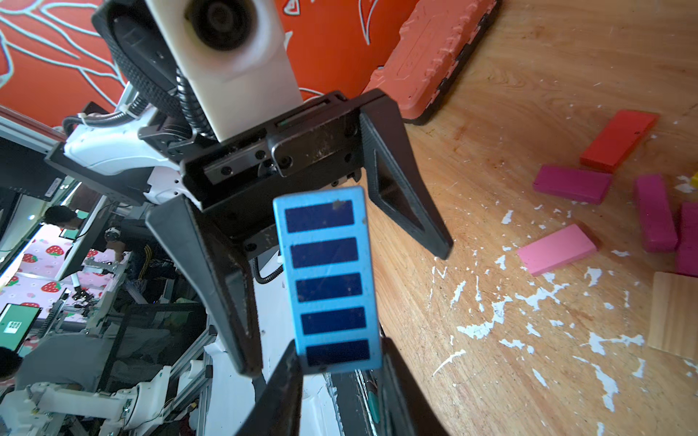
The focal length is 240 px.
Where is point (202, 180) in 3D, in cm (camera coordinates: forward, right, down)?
(13.0, -7.4, -1.6)

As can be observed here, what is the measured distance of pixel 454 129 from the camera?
427mm

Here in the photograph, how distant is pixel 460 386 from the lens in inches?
11.05

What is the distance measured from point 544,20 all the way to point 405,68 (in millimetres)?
227

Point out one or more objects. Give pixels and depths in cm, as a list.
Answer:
- striped blue block [328, 279]: 8.3 cm

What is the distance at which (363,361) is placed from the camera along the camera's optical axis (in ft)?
0.28

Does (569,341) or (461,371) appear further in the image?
(461,371)

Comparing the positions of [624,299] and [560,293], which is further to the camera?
[560,293]

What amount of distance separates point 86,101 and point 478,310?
2.793 ft

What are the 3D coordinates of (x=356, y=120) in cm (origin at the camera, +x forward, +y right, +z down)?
(14.2, 0.8, -5.1)

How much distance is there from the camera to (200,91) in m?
0.11

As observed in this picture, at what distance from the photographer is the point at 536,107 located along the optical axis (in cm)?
34.2

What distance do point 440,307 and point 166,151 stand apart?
35.5cm

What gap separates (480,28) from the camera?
45.3 cm

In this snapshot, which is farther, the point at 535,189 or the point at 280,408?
the point at 535,189

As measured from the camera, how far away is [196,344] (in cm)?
71.6

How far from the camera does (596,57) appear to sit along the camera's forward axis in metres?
0.31

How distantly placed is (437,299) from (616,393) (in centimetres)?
16.7
